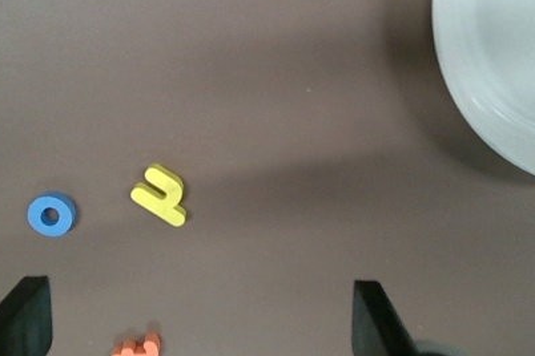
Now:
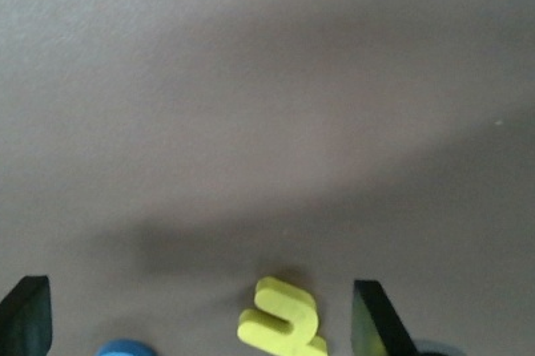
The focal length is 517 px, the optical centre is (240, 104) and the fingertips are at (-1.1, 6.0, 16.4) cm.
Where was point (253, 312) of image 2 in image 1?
[143, 182]
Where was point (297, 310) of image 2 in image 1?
[170, 185]
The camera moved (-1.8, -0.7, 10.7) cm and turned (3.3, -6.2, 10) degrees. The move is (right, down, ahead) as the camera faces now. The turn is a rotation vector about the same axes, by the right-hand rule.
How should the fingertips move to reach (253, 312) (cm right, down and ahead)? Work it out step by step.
In image 1: (143, 182)
Lens distortion: small
With the camera's turn undone = (143, 182) rotated by (-3.3, 6.2, -10) degrees = (216, 222)
Shift in y = 222 - 312 = -90 px
Pixels from centre = 222 - 104 = 118 px
Depth = (focal length · move down - pixels from centre · move ahead) / shift = (517 · (-0.7) - 118 · 10.7) / (-90) = (-361.9 - 1262.6) / (-90) = -1624.5 / (-90) = 18.1 cm
Right of the camera = (x - centre x) · depth / focal length = (253 - 240) · 18.1 / 517 = 0.5 cm
Down from the camera = (y - centre y) · depth / focal length = (312 - 104) · 18.1 / 517 = 7.3 cm
Offset = (right, down, depth) - fingertips = (0.5, 7.3, 18.1) - (-1.1, 6.0, 16.4) = (1.6, 1.3, 1.7) cm
Between the fingers? maybe
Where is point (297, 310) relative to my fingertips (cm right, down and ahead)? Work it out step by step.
In image 1: (170, 185)
Lens distortion: small
With the camera's turn undone = (170, 185) rotated by (-3.3, 6.2, -10) degrees = (243, 221)
Shift in y = 221 - 310 = -89 px
Pixels from centre = 221 - 104 = 117 px
Depth = (focal length · move down - pixels from centre · move ahead) / shift = (517 · (-0.7) - 117 · 10.7) / (-89) = (-361.9 - 1251.9) / (-89) = -1613.8 / (-89) = 18.1 cm
Right of the camera = (x - centre x) · depth / focal length = (297 - 240) · 18.1 / 517 = 2.0 cm
Down from the camera = (y - centre y) · depth / focal length = (310 - 104) · 18.1 / 517 = 7.2 cm
Offset = (right, down, depth) - fingertips = (2.0, 7.2, 18.1) - (-1.1, 6.0, 16.4) = (3.1, 1.2, 1.7) cm
Between the fingers? no
